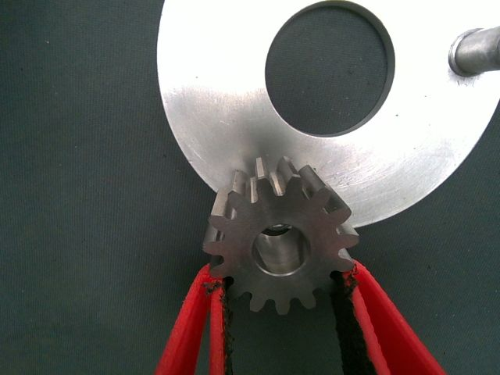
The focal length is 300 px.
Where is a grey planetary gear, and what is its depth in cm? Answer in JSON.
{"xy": [278, 237], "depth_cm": 9.8}
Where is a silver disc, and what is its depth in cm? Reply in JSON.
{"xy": [430, 117], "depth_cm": 11.9}
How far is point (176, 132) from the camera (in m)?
0.12
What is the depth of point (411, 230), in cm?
14.0
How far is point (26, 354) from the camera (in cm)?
17.0
